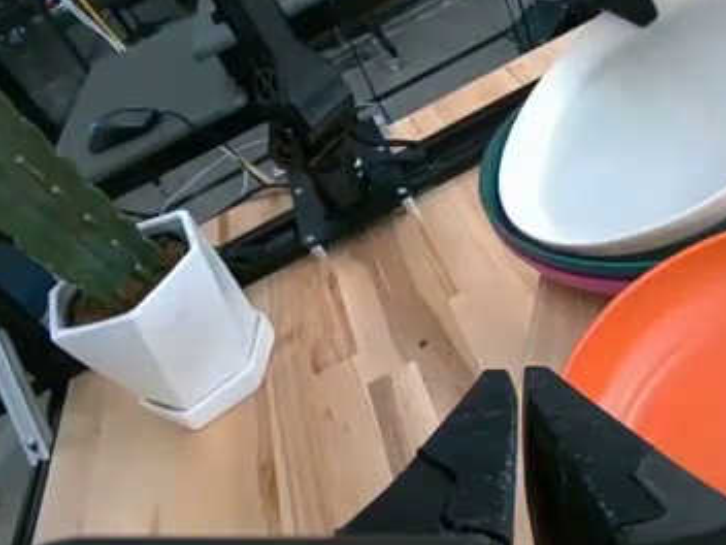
[request] what is distance of the surface at [436, 193] to the camera
Measure in centimetres. Number only.
[reply] 71.2
[request] Which is the more faraway one, the surface at [634, 223] or the surface at [473, 424]?
[reply] surface at [634, 223]
[request] Which sits further from the lens, the surface at [229, 310] or the surface at [496, 457]?
[reply] surface at [229, 310]
[request] The surface at [79, 52] or the surface at [479, 325]: which one is nearer the camera?
[reply] surface at [479, 325]
